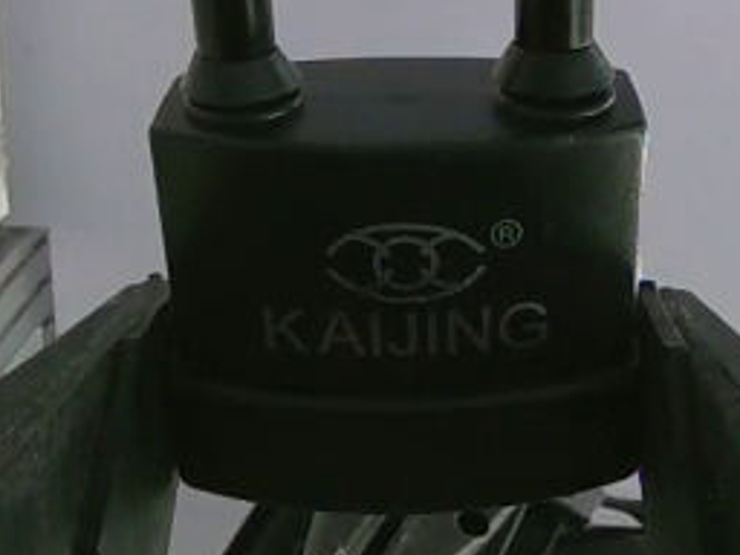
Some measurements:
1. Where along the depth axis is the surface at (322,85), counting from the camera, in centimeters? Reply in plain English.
The surface at (322,85) lies at roughly 12.7 centimeters from the camera.
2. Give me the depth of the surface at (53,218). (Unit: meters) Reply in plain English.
The surface at (53,218) sits 0.758 meters from the camera.
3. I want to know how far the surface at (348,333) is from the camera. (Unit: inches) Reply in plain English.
Looking through the camera, the surface at (348,333) is about 4.9 inches away.
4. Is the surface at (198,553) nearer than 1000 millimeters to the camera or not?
yes
